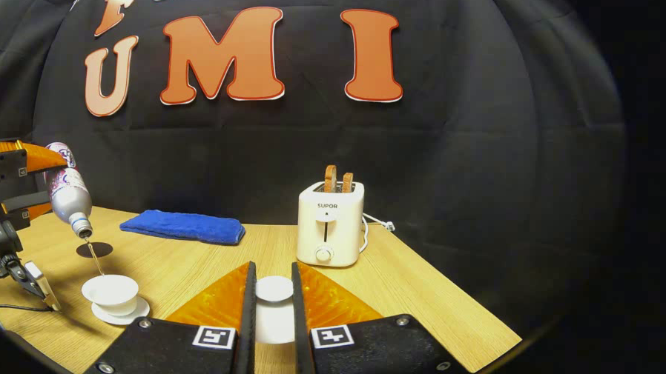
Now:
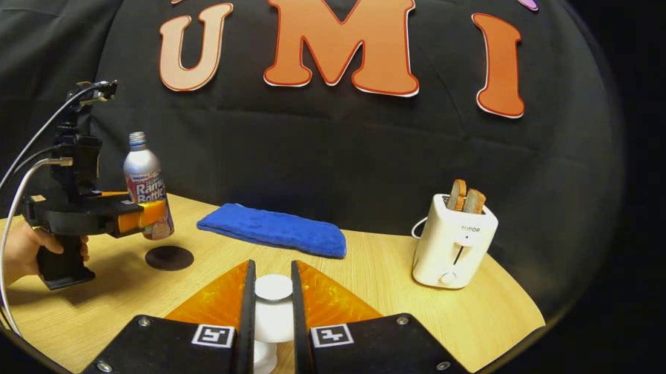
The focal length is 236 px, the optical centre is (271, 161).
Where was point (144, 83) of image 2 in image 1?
[74, 110]
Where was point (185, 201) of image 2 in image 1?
[111, 211]
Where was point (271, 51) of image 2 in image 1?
[165, 75]
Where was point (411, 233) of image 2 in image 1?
hidden
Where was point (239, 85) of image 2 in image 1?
[144, 107]
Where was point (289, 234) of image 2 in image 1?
[191, 228]
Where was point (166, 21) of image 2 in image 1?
[89, 54]
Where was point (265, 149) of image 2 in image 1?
[168, 159]
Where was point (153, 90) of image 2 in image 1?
[81, 116]
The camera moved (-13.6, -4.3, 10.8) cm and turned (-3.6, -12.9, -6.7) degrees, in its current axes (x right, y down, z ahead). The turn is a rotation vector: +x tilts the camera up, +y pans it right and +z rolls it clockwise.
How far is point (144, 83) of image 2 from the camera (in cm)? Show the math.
Match in image 1: (74, 110)
Lens distortion: too large to triangulate
Depth by eye ≈ 71.7 cm
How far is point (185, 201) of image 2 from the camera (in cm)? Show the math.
Match in image 1: (111, 211)
Lens distortion: too large to triangulate
Depth by eye ≈ 72.8 cm
